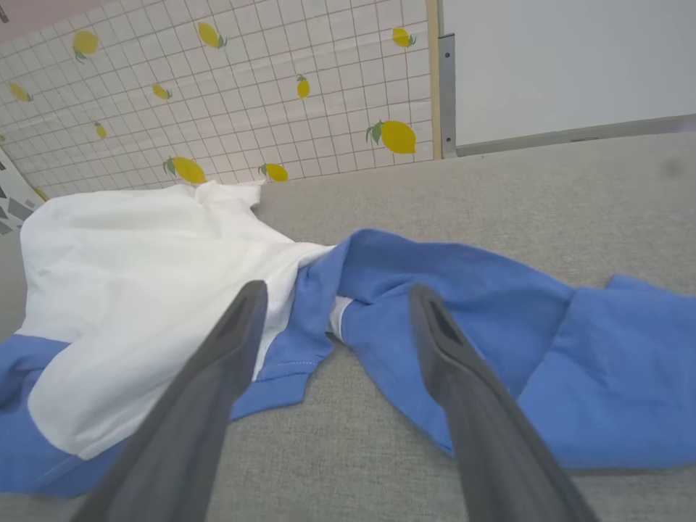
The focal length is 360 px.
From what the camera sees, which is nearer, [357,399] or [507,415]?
[507,415]

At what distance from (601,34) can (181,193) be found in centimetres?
104.8

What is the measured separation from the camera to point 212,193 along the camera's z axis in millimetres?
356

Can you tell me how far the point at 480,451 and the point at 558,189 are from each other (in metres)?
0.313

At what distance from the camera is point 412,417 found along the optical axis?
0.600ft

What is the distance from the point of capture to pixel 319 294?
22.1 cm

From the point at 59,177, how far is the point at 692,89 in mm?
1802

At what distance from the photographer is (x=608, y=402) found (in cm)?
15.4

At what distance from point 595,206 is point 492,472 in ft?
0.972

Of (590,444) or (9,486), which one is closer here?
(590,444)

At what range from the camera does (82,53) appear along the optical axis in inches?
31.83

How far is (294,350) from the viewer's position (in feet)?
0.729

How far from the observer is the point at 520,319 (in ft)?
0.650

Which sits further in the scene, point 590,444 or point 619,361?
point 619,361

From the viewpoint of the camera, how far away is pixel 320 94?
0.838m

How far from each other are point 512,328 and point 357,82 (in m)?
0.760

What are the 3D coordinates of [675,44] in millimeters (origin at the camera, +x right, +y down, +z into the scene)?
(789, -522, 869)

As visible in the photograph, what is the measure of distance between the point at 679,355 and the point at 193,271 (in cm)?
29.3

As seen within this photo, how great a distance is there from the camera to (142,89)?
33.75 inches

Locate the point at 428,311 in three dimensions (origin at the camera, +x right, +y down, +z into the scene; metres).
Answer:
(0.021, 0.013, 0.095)

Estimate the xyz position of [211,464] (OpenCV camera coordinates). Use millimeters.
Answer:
(-26, 39, 66)

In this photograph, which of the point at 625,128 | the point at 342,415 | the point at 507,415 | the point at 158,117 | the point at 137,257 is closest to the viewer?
the point at 507,415

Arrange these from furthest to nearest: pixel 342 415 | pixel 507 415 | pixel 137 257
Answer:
1. pixel 137 257
2. pixel 342 415
3. pixel 507 415
